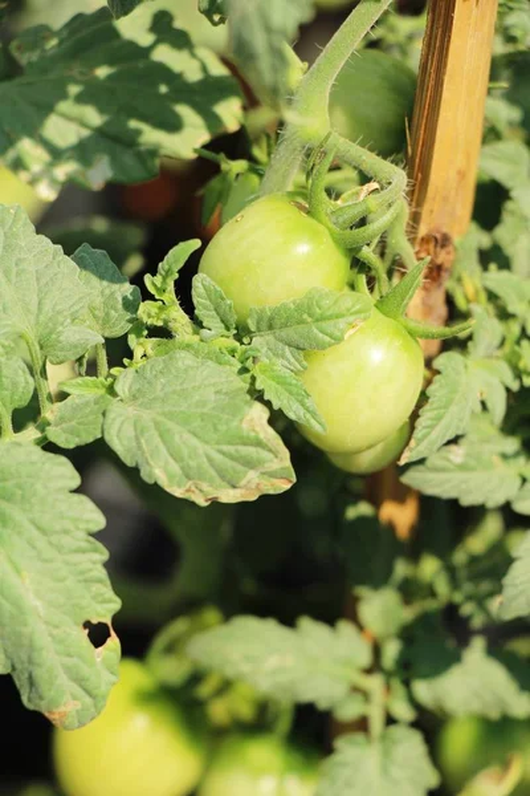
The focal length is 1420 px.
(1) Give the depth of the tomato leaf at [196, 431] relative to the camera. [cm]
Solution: It's about 45.9cm away.
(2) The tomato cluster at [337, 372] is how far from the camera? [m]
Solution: I'd estimate 0.500m.
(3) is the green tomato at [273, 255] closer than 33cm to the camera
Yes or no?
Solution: No.
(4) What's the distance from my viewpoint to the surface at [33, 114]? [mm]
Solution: The depth is 616mm.
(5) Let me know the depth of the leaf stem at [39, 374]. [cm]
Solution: The depth is 49.9cm.
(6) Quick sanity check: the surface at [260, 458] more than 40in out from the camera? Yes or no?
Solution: No.
